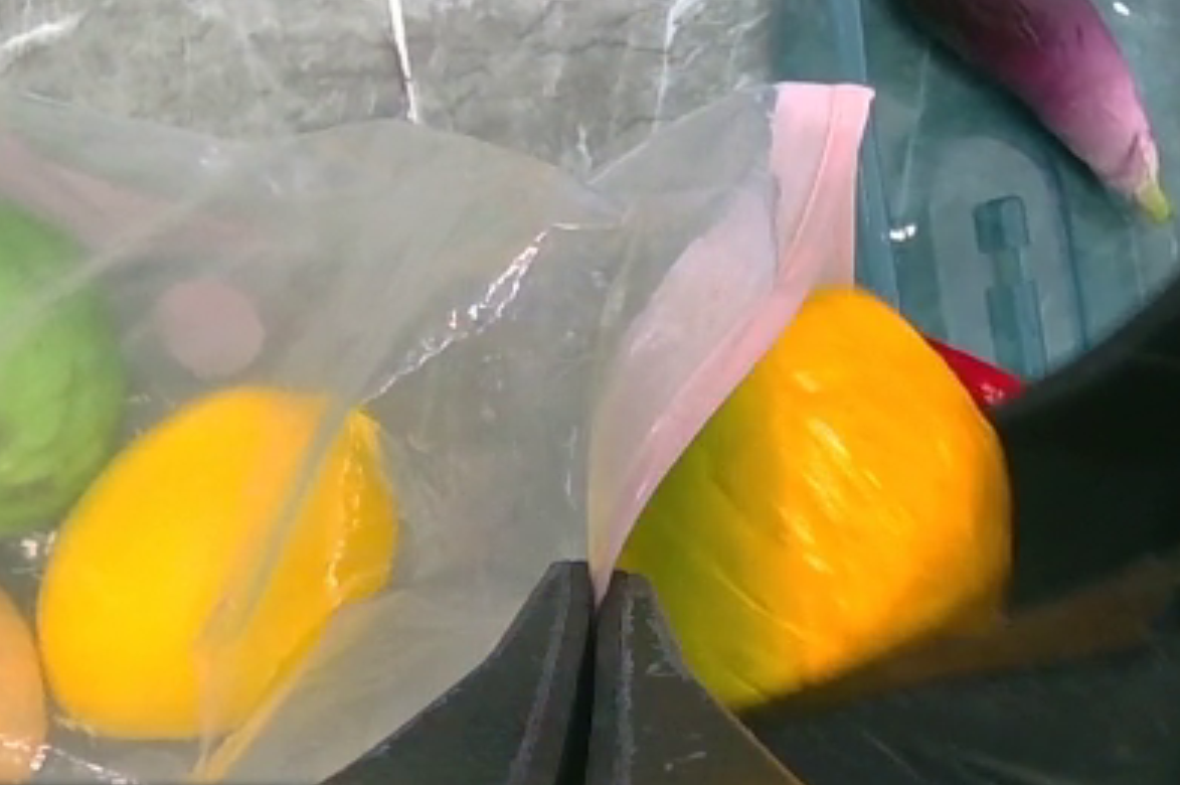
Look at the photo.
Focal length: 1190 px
Carrying the yellow lemon to the purple eggplant means a horizontal move to the right in the frame.
In image terms, the vertical direction the yellow lemon must move to reach the purple eggplant is up.
toward the yellow lemon, the camera-relative depth direction for the purple eggplant: closer
